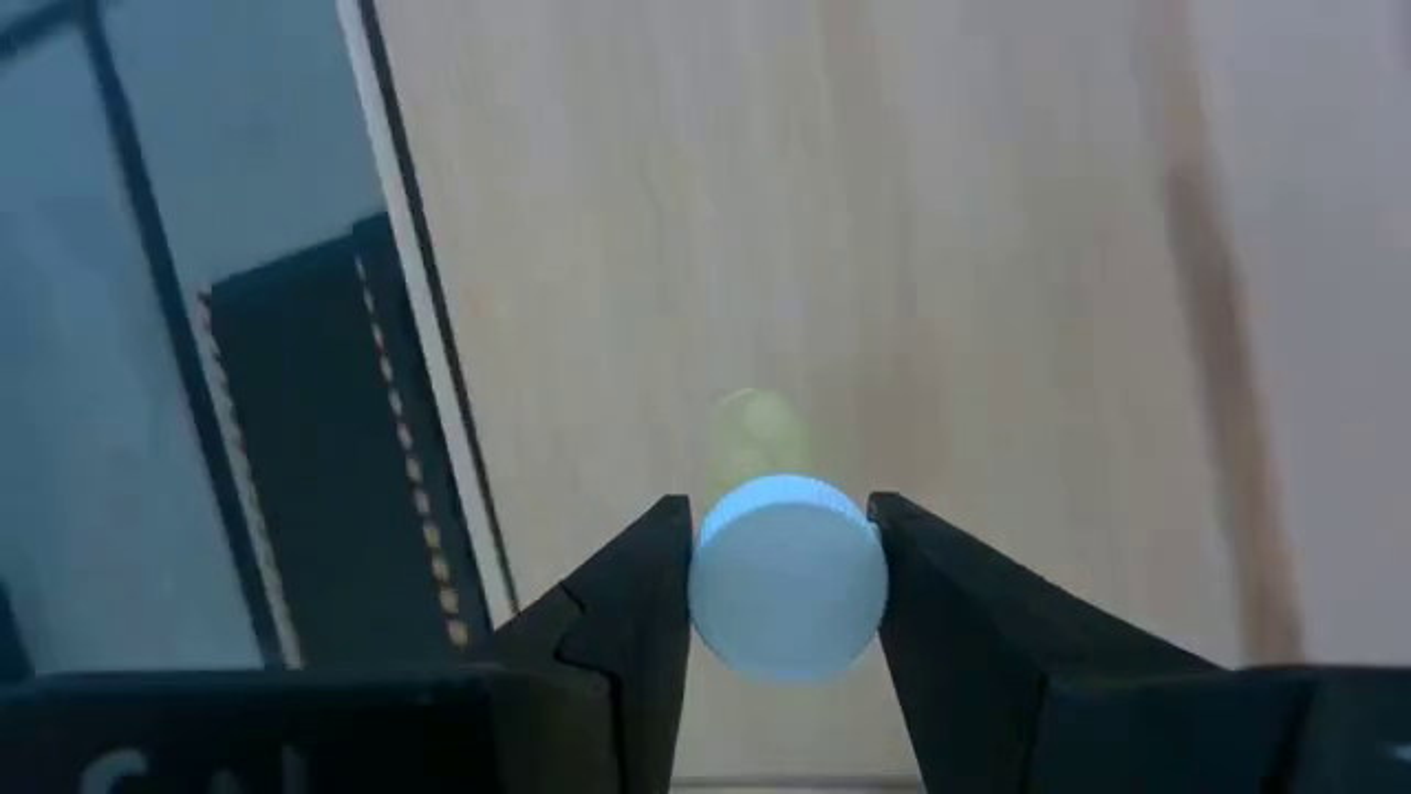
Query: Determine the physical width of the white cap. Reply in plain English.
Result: 2.4 centimetres or so.
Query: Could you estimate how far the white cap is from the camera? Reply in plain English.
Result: Somewhere near 8.8 centimetres.
